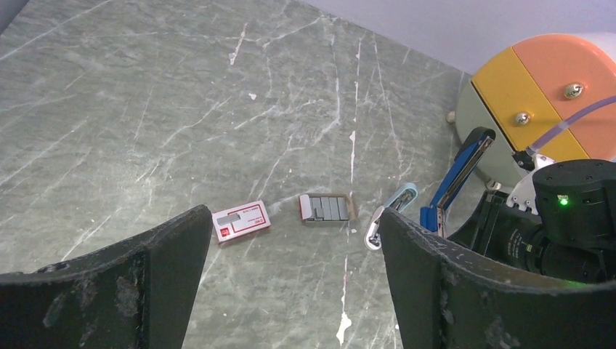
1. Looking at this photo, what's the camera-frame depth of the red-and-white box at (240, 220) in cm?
Roughly 39.4 centimetres.
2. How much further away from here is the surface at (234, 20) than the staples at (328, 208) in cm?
About 8.7 centimetres.
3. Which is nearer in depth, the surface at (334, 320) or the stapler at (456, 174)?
The surface at (334, 320), by the look of it.
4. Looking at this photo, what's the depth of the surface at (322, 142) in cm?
Estimated at 50.7 centimetres.
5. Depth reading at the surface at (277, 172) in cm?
Looks like 45.7 centimetres.
